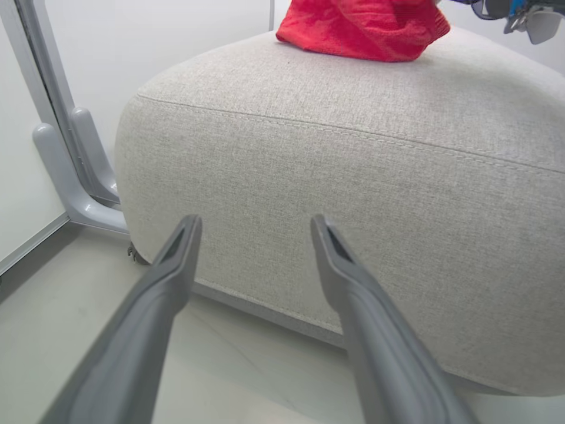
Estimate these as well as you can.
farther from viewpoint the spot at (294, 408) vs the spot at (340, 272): spot at (294, 408)
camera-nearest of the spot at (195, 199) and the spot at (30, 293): spot at (195, 199)
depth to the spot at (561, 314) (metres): 0.217
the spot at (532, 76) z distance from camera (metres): 0.287
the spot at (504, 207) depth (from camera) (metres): 0.203
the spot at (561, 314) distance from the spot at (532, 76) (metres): 0.226
